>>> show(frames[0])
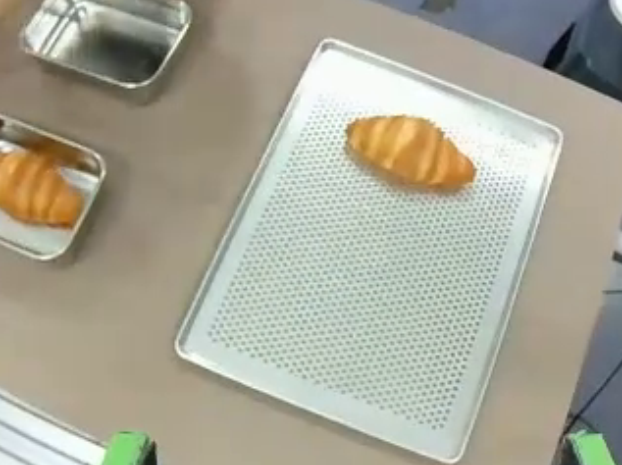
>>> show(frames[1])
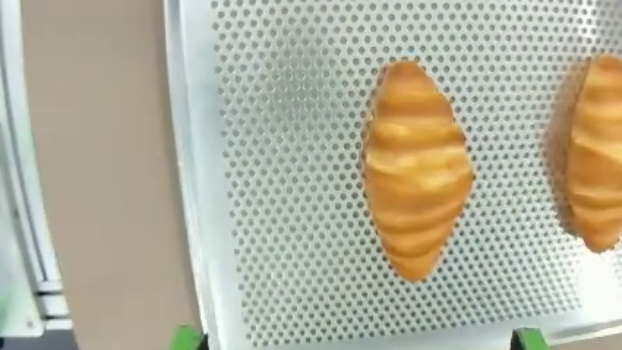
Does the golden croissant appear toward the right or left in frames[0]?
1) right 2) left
2)
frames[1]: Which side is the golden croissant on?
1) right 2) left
1)
